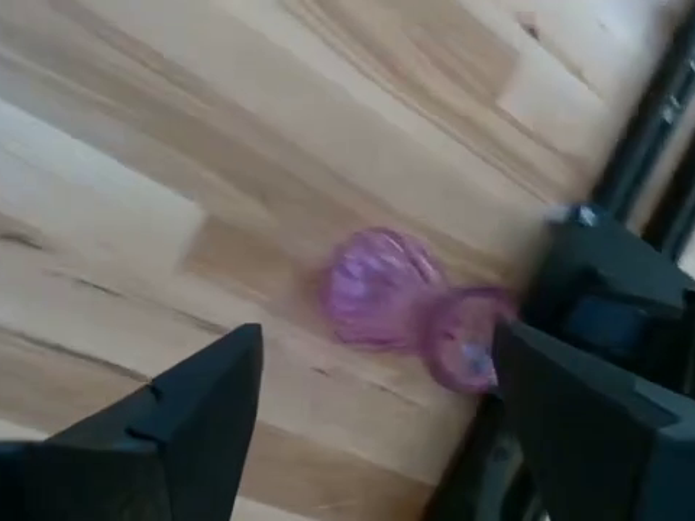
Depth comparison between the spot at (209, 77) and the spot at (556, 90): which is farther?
The spot at (556, 90).
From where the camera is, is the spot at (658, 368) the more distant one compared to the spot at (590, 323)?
No.
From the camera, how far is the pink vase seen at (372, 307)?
268 millimeters.
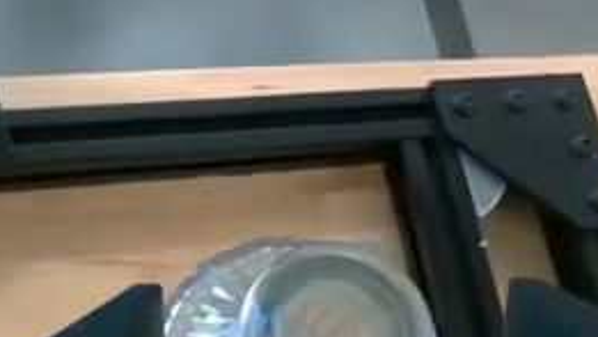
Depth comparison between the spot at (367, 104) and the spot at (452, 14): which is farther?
The spot at (452, 14).
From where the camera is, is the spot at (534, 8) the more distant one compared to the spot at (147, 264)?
Yes.
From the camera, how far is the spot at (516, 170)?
260 millimeters.
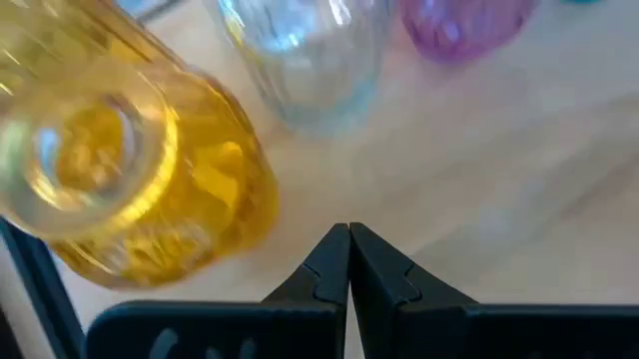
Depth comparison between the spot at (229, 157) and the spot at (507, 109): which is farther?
The spot at (507, 109).
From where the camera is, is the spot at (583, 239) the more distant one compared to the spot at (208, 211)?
Yes.
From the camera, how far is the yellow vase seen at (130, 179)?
96 millimeters.
